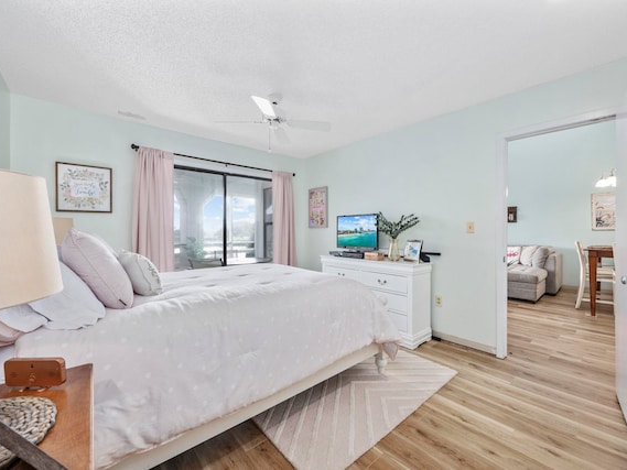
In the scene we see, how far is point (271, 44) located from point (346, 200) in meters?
2.59

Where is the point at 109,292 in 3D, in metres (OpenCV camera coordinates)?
(-0.95, 0.27, 1.37)

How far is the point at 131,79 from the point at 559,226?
6975 millimetres

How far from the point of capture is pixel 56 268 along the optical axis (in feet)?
2.26

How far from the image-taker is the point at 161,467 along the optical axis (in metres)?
1.52

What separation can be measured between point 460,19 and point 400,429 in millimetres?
2494

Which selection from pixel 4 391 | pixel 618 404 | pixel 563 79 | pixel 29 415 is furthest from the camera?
pixel 563 79

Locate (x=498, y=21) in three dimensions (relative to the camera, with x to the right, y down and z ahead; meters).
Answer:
(1.11, -1.28, 1.63)

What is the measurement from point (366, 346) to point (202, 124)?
305cm

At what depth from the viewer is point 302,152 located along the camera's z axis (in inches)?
182

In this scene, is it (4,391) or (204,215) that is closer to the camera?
(4,391)

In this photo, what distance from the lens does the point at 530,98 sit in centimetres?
243

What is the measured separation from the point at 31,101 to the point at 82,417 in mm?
3452

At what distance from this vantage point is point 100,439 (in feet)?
3.58

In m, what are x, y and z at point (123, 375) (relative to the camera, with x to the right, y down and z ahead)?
(-0.76, 0.57, 1.17)

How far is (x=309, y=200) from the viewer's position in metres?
4.95

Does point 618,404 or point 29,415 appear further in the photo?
point 618,404

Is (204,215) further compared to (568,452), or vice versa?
(204,215)

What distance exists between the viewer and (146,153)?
3.46 meters

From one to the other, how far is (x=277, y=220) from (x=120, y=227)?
81.8 inches

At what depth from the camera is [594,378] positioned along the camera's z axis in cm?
215

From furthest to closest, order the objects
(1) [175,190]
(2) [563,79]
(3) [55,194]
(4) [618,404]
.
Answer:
(1) [175,190] > (3) [55,194] > (2) [563,79] > (4) [618,404]

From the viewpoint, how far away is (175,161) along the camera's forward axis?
12.4 feet
